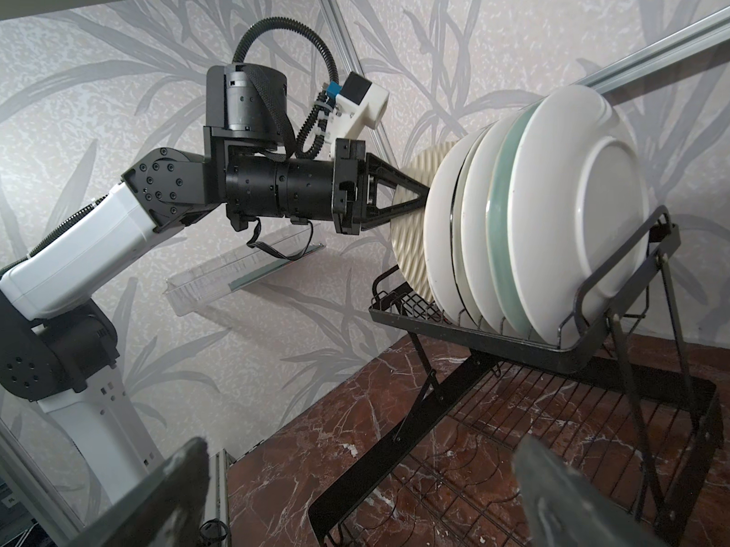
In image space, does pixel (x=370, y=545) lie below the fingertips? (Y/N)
Y
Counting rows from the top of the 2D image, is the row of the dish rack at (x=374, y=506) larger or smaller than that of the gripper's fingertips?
larger
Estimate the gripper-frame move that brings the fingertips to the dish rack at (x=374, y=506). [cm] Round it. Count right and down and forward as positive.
2, 40, 20
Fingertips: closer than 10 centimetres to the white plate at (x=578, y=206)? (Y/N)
N
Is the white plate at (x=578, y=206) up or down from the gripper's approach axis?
up
